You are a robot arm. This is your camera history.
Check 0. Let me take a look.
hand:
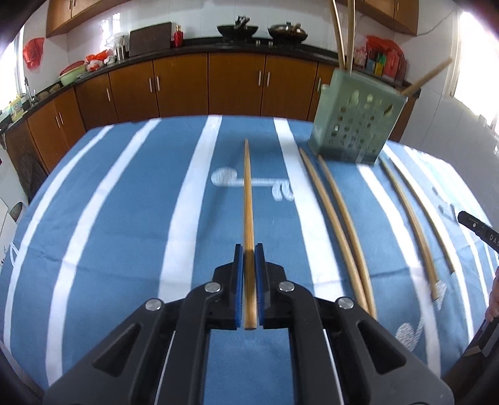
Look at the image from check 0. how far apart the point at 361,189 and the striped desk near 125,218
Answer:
approximately 31.2 cm
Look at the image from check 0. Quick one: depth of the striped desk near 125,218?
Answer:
approximately 18.4 cm
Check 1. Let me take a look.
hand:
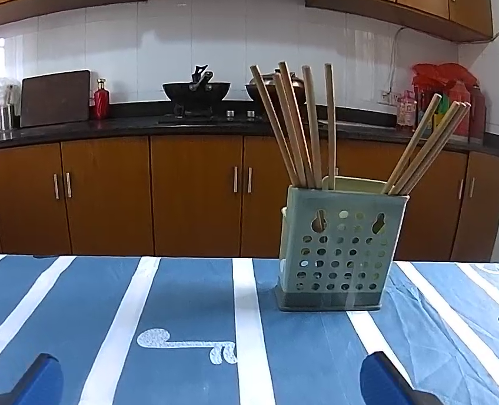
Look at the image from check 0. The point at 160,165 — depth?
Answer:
approximately 24.9 cm
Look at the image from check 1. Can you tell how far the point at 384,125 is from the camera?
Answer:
approximately 215.0 cm
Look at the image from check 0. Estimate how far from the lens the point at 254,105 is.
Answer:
approximately 128.0 cm
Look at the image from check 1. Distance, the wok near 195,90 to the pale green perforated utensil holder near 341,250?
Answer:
approximately 133.0 cm
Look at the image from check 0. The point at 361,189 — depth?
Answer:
approximately 24.7 cm
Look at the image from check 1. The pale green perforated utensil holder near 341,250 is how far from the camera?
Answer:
approximately 38.8 cm
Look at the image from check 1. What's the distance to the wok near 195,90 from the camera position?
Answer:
approximately 155.0 cm
